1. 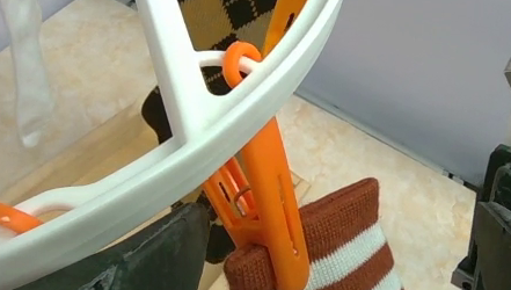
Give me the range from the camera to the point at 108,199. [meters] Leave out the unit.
0.106
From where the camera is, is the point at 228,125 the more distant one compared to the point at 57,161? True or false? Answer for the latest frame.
false
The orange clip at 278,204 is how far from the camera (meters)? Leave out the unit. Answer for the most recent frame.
0.145
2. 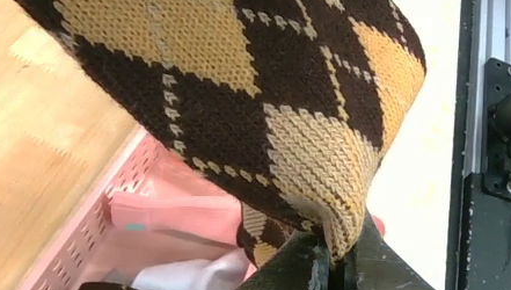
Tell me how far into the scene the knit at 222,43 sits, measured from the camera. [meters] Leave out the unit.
0.094
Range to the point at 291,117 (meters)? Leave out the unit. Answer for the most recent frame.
0.096
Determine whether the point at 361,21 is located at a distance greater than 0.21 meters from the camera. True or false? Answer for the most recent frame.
false
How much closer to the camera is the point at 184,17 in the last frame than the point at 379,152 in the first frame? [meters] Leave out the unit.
0.691
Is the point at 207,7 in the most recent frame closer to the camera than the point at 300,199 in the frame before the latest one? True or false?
true
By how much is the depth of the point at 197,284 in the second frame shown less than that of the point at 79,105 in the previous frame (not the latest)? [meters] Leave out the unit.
0.300
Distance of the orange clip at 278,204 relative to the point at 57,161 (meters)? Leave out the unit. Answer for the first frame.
0.485
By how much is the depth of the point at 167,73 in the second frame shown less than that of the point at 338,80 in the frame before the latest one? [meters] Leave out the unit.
0.747
